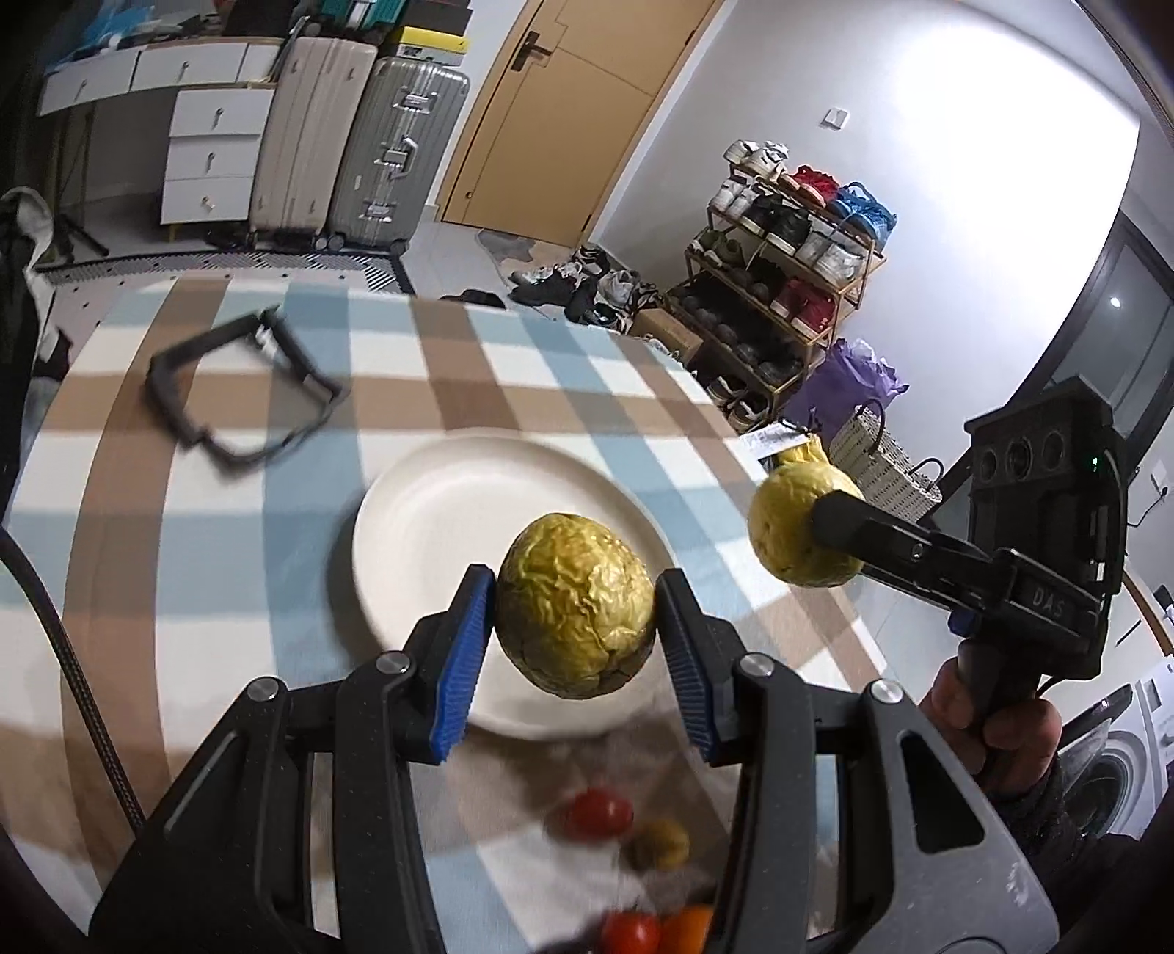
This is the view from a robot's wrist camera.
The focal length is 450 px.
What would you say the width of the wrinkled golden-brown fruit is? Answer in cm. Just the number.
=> 3.9
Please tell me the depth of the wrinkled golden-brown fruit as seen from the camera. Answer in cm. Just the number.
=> 9.8
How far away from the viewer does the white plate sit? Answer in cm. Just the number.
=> 24.6
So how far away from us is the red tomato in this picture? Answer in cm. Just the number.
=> 15.7
